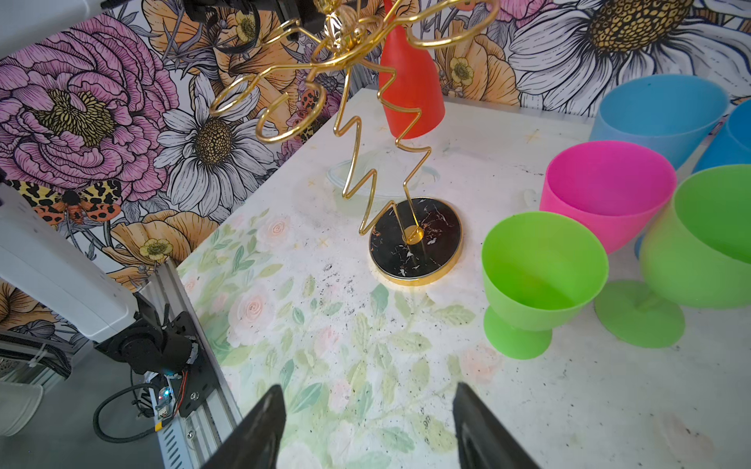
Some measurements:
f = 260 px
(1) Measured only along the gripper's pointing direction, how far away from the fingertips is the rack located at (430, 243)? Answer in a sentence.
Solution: The forward distance from the fingertips along the tool axis to the rack located at (430, 243) is 309 millimeters.
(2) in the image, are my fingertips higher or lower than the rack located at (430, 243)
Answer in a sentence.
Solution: The fingertips are lower in the image.
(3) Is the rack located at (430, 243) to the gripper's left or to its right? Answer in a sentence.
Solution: For alignment with the rack located at (430, 243), the direction of travel is right.
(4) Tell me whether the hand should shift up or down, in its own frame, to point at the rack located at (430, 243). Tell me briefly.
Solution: It's down in the gripper's frame.
